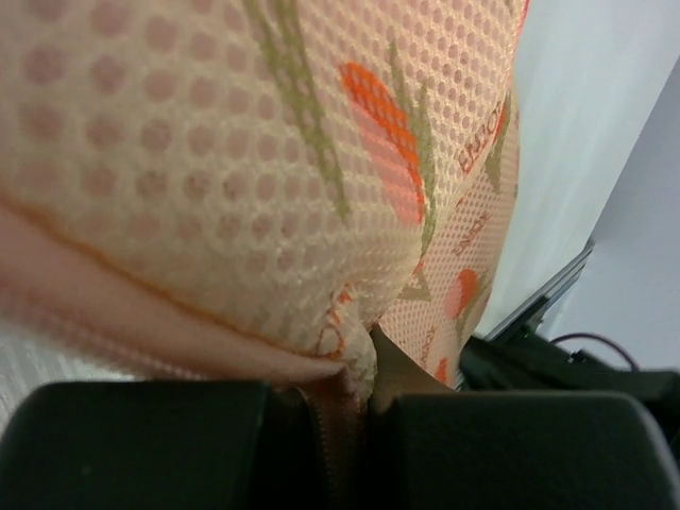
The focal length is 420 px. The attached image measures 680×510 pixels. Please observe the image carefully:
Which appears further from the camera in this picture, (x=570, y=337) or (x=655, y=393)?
(x=570, y=337)

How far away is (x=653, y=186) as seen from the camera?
0.609 meters

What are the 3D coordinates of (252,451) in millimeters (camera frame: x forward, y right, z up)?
(32, -7, -15)

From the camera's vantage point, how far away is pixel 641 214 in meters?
0.632

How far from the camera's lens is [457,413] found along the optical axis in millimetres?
33

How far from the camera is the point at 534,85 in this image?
239 mm

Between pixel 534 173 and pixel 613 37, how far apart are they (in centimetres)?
11.3

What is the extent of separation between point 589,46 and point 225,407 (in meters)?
0.333

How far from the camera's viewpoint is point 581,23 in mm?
249

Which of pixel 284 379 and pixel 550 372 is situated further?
pixel 550 372

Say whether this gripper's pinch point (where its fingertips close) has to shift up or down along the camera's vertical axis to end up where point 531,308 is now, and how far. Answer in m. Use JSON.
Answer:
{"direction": "down", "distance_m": 0.047}

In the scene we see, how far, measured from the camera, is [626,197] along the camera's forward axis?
63.7cm

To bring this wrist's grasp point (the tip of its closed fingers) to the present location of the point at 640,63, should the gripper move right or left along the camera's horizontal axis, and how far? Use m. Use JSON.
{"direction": "right", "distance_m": 0.278}

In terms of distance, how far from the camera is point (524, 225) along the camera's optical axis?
13.90 inches

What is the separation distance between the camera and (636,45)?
0.352 meters

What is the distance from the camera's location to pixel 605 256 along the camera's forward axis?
691mm

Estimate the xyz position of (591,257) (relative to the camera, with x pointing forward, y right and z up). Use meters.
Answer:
(0.706, 0.420, -0.001)

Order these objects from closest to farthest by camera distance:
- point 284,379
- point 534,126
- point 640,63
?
1. point 284,379
2. point 534,126
3. point 640,63

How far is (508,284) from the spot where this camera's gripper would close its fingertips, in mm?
301

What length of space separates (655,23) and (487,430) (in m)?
0.472

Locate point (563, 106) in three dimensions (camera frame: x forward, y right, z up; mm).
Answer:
(292, 154, 106)

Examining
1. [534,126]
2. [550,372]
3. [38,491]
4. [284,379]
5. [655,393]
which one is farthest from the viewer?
[534,126]

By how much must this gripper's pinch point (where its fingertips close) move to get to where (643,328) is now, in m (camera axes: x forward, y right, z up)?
(0.541, 0.500, -0.102)

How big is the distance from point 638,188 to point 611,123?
0.897 ft

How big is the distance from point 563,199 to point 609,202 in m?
0.319

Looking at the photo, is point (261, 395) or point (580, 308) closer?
point (261, 395)

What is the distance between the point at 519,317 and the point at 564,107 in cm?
27.8
